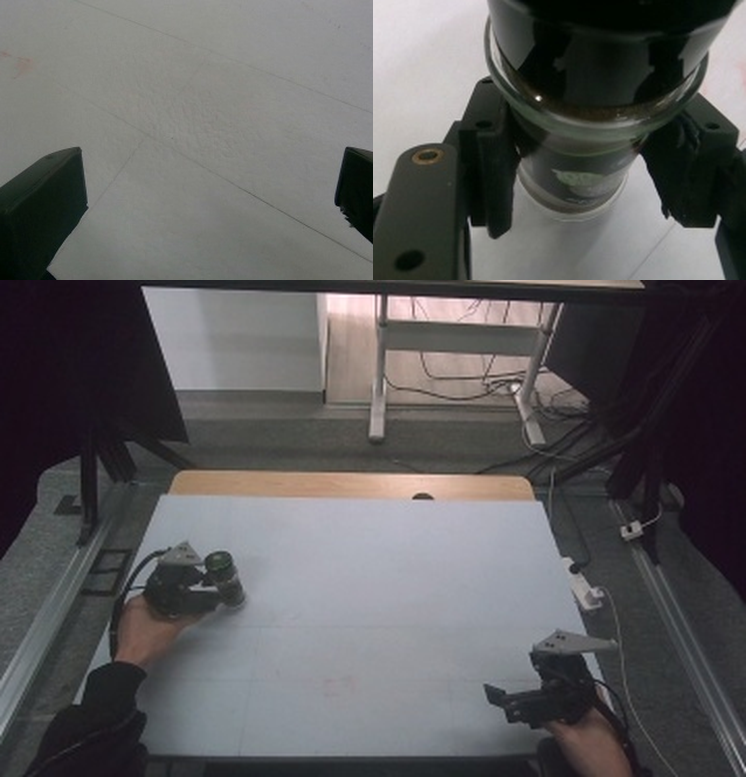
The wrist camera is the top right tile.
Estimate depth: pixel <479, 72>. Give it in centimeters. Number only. 16.0
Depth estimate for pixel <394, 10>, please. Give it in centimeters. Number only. 17.2
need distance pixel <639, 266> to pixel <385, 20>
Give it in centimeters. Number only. 16.0
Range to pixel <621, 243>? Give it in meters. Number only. 0.133
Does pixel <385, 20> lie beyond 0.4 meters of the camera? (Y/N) N
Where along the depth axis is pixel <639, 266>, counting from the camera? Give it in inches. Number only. 5.1
